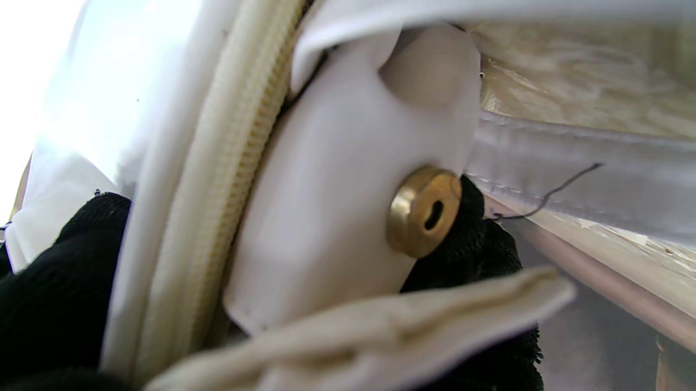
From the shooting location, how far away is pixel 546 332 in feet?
1.225

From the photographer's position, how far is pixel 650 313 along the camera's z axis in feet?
1.119

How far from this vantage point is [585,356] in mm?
355

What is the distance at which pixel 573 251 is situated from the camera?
38.2 centimetres

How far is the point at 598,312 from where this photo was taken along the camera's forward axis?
36.0 centimetres

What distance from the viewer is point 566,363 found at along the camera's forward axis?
36.0cm

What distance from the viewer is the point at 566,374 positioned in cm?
35.7

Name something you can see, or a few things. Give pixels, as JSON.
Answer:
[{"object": "brass stud", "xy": [423, 210]}, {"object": "cream zipper", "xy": [217, 178]}]
